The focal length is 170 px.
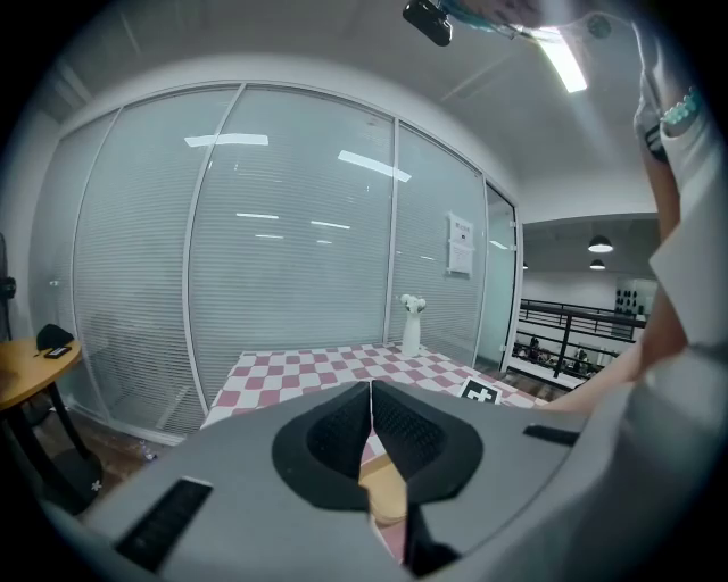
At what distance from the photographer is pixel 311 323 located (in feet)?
2.845

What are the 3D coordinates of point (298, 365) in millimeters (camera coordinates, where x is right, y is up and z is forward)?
(-280, -312, 666)

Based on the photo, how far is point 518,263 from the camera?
5.765 ft

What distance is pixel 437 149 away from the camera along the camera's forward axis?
1112 millimetres

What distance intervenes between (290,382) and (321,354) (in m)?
0.263

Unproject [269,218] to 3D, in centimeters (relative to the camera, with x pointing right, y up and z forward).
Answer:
(-47.1, 36.0, 74.1)

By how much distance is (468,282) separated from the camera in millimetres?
1333

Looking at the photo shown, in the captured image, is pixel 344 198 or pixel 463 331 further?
pixel 463 331

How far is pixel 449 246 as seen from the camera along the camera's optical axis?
3.957ft

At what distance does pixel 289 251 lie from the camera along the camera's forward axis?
79.7 centimetres

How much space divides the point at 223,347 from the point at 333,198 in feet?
3.171

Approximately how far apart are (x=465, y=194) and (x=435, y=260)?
74.7 centimetres

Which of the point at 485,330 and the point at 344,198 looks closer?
the point at 344,198

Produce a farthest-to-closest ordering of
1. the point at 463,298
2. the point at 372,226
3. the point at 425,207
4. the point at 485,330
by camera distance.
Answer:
the point at 485,330
the point at 463,298
the point at 425,207
the point at 372,226

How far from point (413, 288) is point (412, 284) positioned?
0.024m

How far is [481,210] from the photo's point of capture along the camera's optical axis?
1.366 m

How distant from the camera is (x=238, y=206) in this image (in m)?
0.672

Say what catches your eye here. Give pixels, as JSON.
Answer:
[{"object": "container", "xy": [381, 500]}]
